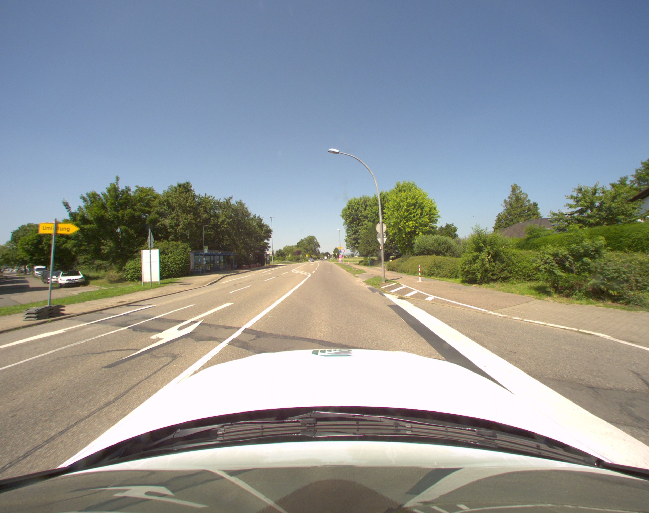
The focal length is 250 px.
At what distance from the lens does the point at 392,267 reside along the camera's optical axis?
25.8 meters

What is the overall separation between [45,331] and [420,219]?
1463 inches

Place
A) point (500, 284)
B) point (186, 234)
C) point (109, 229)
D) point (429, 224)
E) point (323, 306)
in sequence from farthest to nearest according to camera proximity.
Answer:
point (429, 224) > point (186, 234) > point (109, 229) > point (500, 284) > point (323, 306)

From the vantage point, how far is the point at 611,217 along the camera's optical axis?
16168 mm

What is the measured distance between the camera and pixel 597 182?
53.6ft

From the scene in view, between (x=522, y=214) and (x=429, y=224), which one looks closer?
(x=429, y=224)

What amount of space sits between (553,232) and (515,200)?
1054 inches

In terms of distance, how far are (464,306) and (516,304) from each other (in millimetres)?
1504

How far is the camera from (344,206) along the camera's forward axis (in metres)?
51.9

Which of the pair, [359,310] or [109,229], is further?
[109,229]

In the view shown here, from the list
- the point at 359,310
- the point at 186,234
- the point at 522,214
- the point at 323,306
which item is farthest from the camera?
the point at 522,214

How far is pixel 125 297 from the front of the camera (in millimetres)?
11697

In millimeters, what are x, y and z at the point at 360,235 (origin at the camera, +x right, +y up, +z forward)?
(7025, 4000, 48175)

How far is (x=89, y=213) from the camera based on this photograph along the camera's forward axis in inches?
832

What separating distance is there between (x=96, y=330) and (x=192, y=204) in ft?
74.5

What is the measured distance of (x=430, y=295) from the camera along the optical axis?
30.6ft

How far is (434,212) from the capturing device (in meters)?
35.8

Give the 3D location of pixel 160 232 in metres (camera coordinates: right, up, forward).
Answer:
(-16.70, 2.42, 25.71)

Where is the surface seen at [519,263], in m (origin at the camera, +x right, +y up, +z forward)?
(8.99, -0.31, 11.23)

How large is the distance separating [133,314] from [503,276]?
14.6 meters

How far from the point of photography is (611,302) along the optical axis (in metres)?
6.78

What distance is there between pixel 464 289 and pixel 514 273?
3.15 m

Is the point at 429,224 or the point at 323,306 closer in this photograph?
the point at 323,306
